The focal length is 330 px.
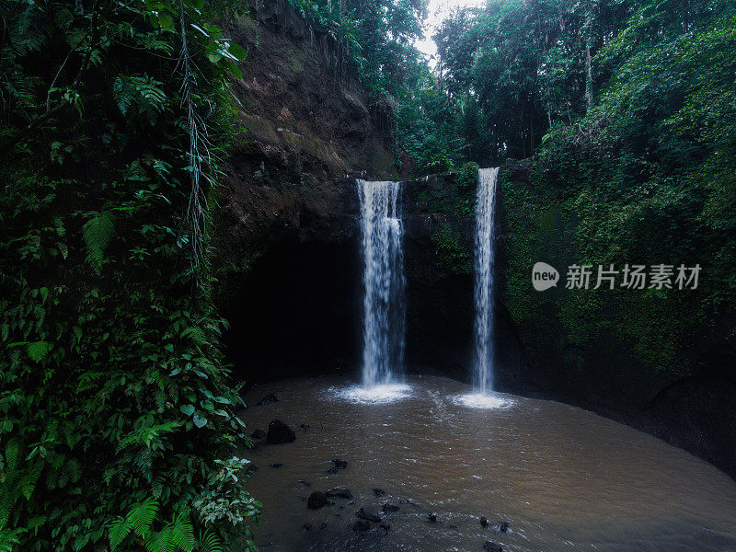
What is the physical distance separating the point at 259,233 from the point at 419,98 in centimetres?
1247

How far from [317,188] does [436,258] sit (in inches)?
150

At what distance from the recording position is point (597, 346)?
7105 millimetres

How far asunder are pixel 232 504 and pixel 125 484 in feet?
2.42

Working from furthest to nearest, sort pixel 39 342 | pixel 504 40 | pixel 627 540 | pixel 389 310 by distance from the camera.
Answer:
1. pixel 504 40
2. pixel 389 310
3. pixel 627 540
4. pixel 39 342

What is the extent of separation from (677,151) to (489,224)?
3.87 meters

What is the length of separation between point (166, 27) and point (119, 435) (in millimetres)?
2664

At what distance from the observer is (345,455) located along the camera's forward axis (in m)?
5.26

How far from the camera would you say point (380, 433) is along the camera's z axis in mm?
6035

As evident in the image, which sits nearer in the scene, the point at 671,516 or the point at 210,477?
the point at 210,477

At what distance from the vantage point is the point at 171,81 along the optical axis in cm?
294

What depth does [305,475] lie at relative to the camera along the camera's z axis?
15.5ft

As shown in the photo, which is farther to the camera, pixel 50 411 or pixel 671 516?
pixel 671 516

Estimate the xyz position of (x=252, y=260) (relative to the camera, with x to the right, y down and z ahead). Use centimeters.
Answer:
(-252, -33, 732)

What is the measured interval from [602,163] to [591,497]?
21.7 feet

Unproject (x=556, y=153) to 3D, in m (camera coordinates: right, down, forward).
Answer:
(4.58, -2.99, 8.15)

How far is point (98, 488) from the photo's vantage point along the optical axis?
2.27 metres

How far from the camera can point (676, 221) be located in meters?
5.88

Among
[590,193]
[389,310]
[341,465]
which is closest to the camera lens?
[341,465]

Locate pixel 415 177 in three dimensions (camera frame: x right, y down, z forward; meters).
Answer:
(1.87, -3.90, 13.20)

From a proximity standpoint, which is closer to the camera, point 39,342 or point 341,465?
point 39,342

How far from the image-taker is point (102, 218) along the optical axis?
254 centimetres

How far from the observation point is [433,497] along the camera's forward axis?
4254 mm
